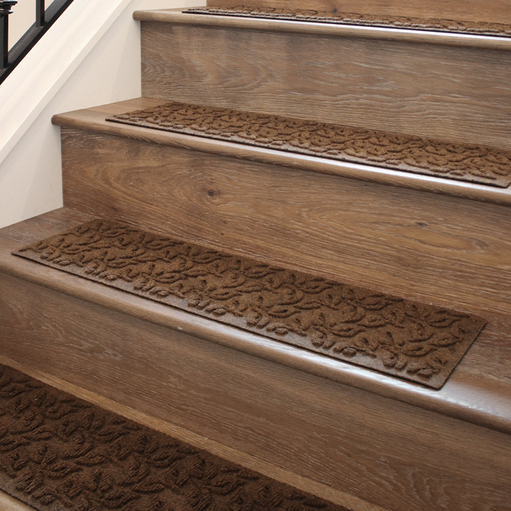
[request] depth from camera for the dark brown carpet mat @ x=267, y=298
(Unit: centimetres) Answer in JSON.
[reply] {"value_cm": 145}
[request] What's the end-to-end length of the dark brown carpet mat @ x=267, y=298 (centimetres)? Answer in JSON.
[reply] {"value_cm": 69}
